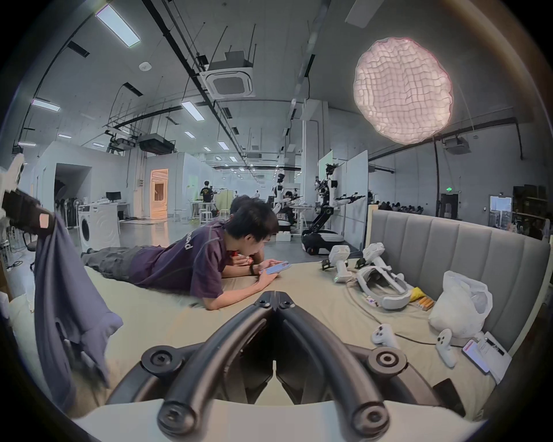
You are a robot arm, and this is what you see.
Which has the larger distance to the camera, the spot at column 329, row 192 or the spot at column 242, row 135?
spot at column 242, row 135
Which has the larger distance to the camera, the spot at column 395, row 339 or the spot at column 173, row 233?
spot at column 173, row 233
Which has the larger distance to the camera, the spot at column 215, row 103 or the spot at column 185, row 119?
spot at column 185, row 119
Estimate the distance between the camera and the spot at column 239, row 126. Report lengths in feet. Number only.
22.2
